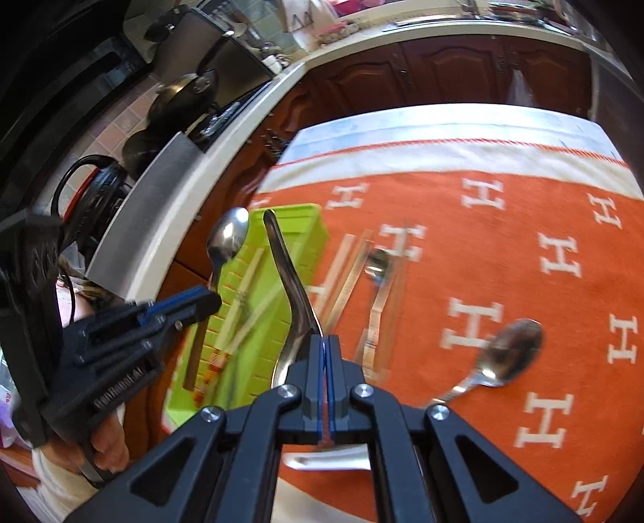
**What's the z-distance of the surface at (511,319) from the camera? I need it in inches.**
6.2 in

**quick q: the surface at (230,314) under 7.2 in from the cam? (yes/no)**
no

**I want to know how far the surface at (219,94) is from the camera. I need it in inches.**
28.8 in

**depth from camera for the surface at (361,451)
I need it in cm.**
15.8 cm

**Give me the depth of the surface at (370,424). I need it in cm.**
6.8 cm

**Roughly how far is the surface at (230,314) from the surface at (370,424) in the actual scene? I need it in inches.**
10.9 in

